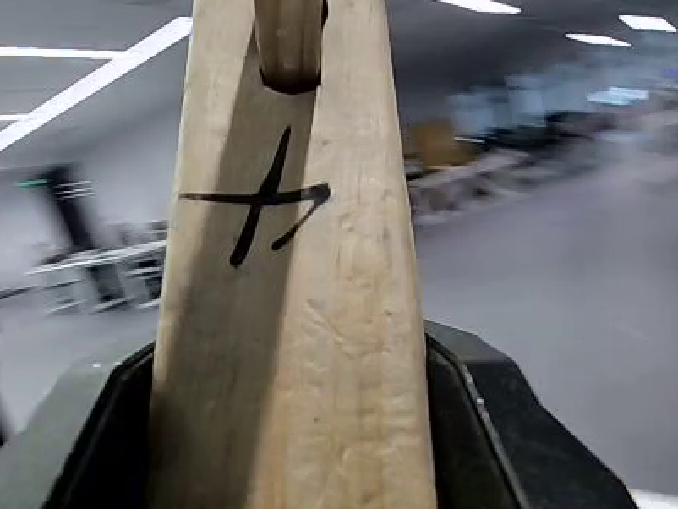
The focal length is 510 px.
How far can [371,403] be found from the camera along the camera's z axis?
7.1 centimetres

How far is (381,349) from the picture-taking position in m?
0.07

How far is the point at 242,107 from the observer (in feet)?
0.31

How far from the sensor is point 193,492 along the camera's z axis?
6.8 cm

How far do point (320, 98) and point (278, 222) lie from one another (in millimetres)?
24

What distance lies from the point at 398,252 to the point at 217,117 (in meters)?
0.04

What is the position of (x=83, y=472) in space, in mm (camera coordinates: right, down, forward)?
(-29, 24, 53)

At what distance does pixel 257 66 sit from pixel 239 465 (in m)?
0.07

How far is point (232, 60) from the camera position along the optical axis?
10.0 cm

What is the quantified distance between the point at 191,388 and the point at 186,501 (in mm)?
16

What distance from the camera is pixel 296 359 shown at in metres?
0.07

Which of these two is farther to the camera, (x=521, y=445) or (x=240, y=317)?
(x=240, y=317)

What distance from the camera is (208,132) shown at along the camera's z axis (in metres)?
0.09

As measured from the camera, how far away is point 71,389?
0.217 feet

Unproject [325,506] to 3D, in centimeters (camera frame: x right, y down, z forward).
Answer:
(-0.2, 3.4, 6.6)

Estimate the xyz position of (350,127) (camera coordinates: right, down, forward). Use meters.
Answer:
(0.002, -0.021, 0.089)

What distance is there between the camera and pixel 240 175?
8.9 centimetres

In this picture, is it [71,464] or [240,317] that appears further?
[240,317]

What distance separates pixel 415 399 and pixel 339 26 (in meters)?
0.07

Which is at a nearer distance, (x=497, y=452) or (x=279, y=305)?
(x=497, y=452)
